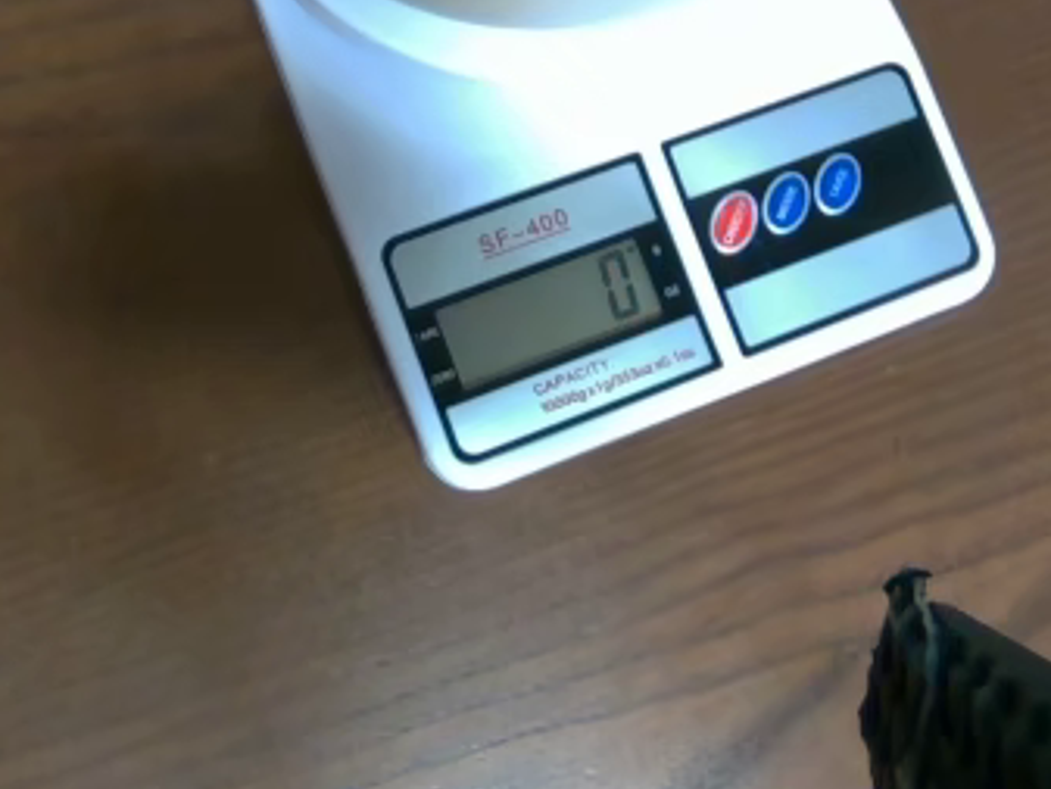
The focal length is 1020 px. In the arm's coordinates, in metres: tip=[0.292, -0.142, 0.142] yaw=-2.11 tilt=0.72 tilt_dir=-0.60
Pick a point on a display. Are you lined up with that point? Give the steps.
Display: at (537, 316)
Where the gripper would land if lowered straight down: (377, 607)
Gap right in the image ≈ 0.037 m
Gap up in the image ≈ 0.067 m
Image right, in the arm's axes = (cos(yaw), sin(yaw)) = (cos(-2.11), sin(-2.11)) = (-0.513, -0.858)
Image up, in the arm's axes = (-sin(yaw), cos(yaw)) = (0.858, -0.513)
Move = gap right × image right + gap up × image up = 0.037 × (-0.513, -0.858) + 0.067 × (0.858, -0.513) = (0.039, -0.066) m
New position = tip + move = (0.292, -0.142) + (0.039, -0.066) = (0.331, -0.208) m
Length of the move = √(0.039² + (-0.066)²) = 0.077 m
Lined up (within 0.02 m)? 0.077 ≥ 0.02, so no
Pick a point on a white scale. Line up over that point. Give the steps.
White scale: at (653, 201)
Where the gripper would land if lowered straight down: (377, 607)
Gap right in the image ≈ 0.065 m
Gap up in the image ≈ 0.095 m
Image right, in the arm's axes = (cos(yaw), sin(yaw)) = (cos(-2.11), sin(-2.11)) = (-0.513, -0.858)
Image up, in the arm's axes = (-sin(yaw), cos(yaw)) = (0.858, -0.513)
Move = gap right × image right + gap up × image up = 0.065 × (-0.513, -0.858) + 0.095 × (0.858, -0.513) = (0.048, -0.105) m
New position = tip + move = (0.292, -0.142) + (0.048, -0.105) = (0.340, -0.247) m
Length of the move = √(0.048² + (-0.105)²) = 0.115 m
Lined up already (within 0.02 m)? 0.115 ≥ 0.02, so no
